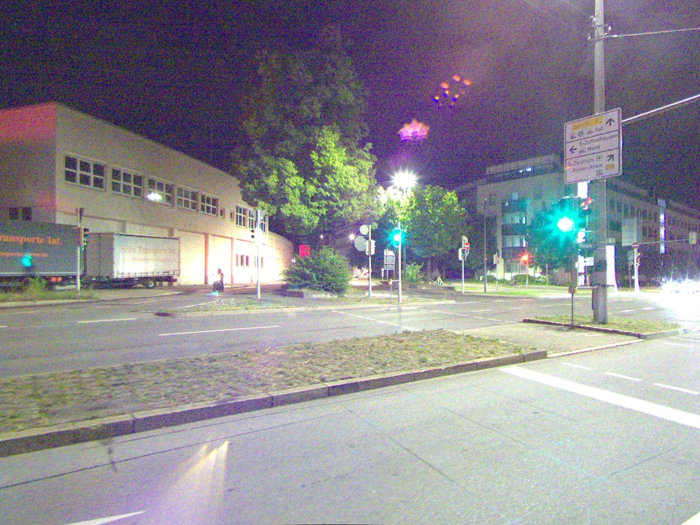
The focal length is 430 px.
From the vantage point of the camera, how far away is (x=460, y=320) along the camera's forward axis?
12615 millimetres

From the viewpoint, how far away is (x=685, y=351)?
27.8 feet

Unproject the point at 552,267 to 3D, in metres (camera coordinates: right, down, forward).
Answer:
(30.19, 0.76, 65.49)

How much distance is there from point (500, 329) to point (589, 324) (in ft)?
9.06

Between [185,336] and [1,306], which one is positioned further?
[1,306]

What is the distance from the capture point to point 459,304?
19.1 m

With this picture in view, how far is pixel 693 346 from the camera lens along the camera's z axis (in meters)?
8.92

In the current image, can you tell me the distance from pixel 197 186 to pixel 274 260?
26.9 m

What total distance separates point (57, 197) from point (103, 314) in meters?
19.7

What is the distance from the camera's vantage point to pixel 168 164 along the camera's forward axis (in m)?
37.1

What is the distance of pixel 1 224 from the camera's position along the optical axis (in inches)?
836

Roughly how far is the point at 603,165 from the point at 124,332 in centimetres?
1291

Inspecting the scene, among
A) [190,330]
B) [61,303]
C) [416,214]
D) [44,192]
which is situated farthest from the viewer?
[416,214]

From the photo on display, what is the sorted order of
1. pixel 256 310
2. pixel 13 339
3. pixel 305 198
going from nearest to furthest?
pixel 13 339 → pixel 256 310 → pixel 305 198

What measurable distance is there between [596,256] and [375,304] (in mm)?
28576

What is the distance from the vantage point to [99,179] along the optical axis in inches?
1420

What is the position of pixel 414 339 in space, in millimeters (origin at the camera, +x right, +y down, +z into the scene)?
(1173, 1351, 7887)

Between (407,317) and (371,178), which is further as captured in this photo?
(371,178)

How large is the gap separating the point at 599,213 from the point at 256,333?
82.2m

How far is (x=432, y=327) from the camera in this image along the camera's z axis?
9928 millimetres

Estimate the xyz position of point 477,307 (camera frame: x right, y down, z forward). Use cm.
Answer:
(512, 175, 1752)

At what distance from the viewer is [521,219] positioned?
74.0m

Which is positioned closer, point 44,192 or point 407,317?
point 407,317
